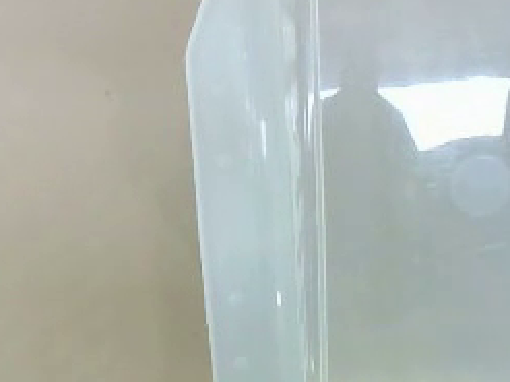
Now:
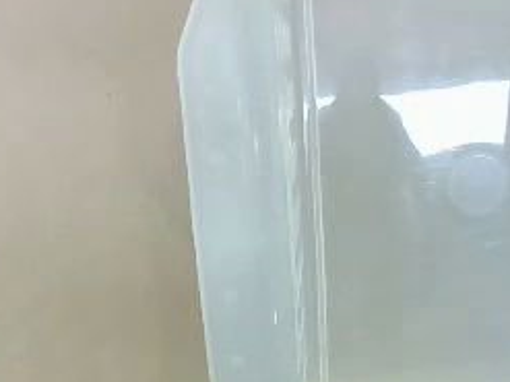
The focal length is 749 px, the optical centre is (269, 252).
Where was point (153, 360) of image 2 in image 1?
[152, 360]
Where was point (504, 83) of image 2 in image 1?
[505, 81]
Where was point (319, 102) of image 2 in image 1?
[321, 98]
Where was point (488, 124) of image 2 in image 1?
[484, 118]
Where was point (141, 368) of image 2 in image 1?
[139, 369]
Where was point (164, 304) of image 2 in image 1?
[162, 304]
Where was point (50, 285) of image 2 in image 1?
[48, 286]
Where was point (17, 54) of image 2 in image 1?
[14, 54]
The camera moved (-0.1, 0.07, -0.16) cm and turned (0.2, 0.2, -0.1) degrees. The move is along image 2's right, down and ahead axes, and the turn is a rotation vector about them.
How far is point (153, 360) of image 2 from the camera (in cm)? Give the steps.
Match in image 1: (152, 360)
Lens distortion: small
Corrected for the turn = (152, 360) rotated by (-0.2, -0.2, 0.1) degrees = (149, 363)
Shift in x = 149 - 153 = -4 px, too small to triangulate
Depth by eye ≈ 23.7 cm
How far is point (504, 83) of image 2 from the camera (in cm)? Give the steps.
Match in image 1: (505, 81)
Lens distortion: too large to triangulate
Depth by eye ≈ 19.5 cm
